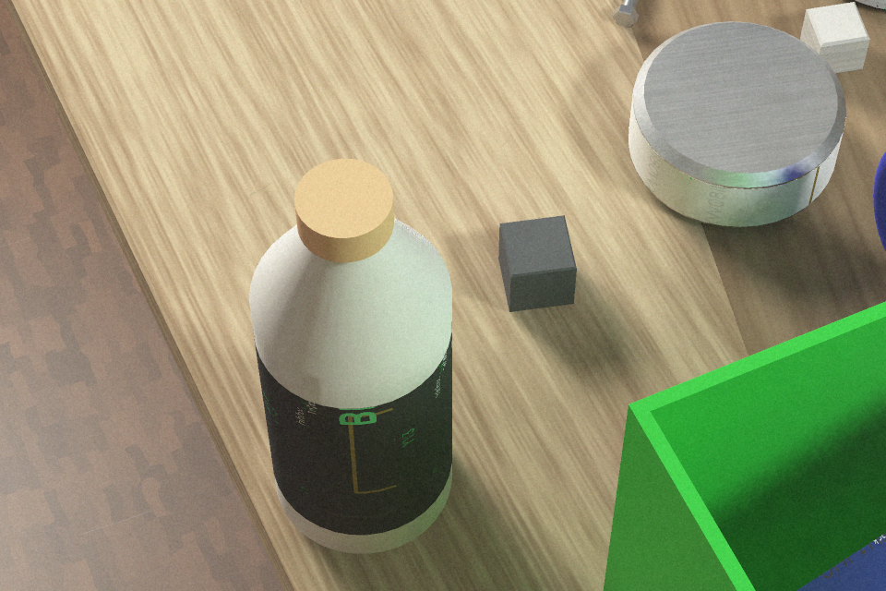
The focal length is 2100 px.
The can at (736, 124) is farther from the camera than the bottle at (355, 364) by 167 mm.
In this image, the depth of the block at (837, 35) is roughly 873 mm.
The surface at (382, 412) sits 684 mm from the camera.
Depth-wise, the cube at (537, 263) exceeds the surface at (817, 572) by 114 mm.
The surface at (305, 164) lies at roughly 864 mm from the camera.
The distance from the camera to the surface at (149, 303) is 855 mm.
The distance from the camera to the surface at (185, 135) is 872 mm.
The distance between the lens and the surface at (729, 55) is 849 mm.
